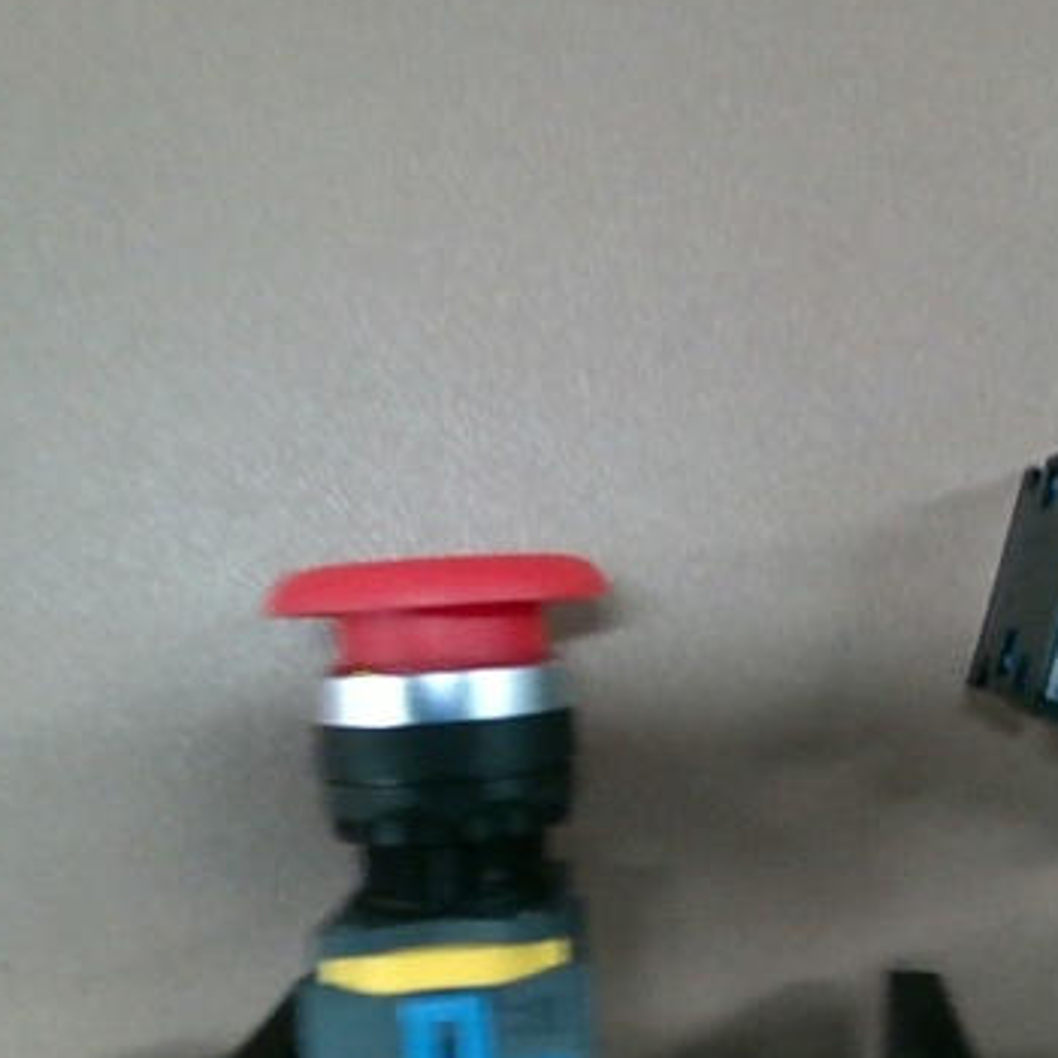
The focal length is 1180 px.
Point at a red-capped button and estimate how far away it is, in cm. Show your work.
Position in the image: (415, 615)
Edge pixels: (434, 560), (441, 669)
Span in the image = √((441 − 434)² + (669 − 560)²) = 109 px
True span ≈ 1.2 cm
Depth = focal length × true span ÷ span in the image = 1180 × 1.2 ÷ 109 = 13.0 cm
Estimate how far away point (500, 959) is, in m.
0.12
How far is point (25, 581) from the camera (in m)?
0.15
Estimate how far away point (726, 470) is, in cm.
15.9
